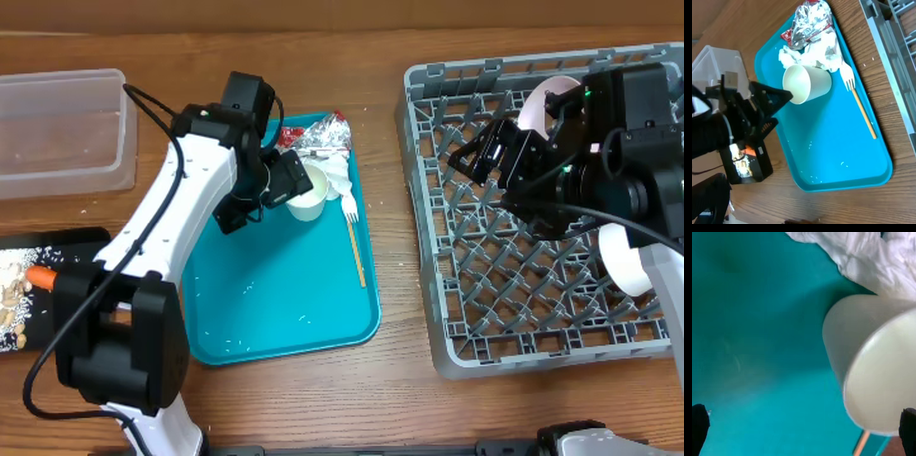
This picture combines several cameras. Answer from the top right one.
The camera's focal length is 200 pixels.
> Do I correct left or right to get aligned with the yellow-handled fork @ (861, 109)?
Right
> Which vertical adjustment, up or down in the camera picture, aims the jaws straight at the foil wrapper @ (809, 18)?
Up
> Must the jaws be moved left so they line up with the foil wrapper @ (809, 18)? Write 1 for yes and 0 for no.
1
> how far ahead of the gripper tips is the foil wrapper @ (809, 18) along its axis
36.8 centimetres
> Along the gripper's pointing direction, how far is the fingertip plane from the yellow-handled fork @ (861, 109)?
29.3 centimetres
